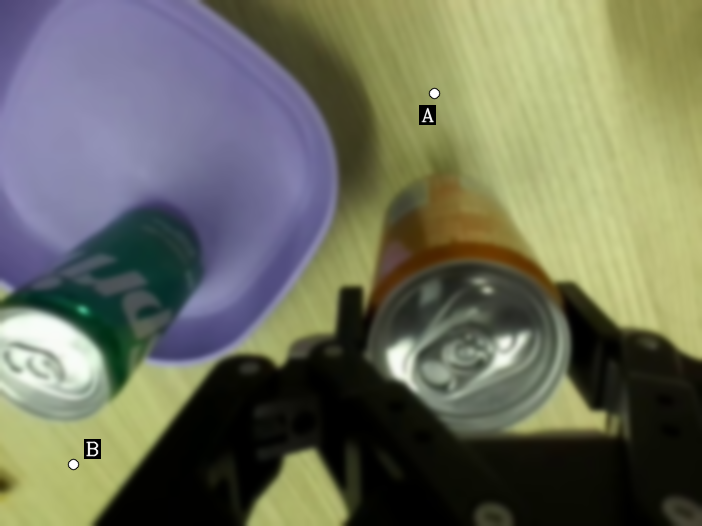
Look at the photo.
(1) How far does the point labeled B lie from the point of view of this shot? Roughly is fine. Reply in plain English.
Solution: Depth: 0.38m.
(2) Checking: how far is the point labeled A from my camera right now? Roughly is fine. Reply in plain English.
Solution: The point labeled A sits about 0.26m away.
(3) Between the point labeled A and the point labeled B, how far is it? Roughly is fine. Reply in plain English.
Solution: 0.34m
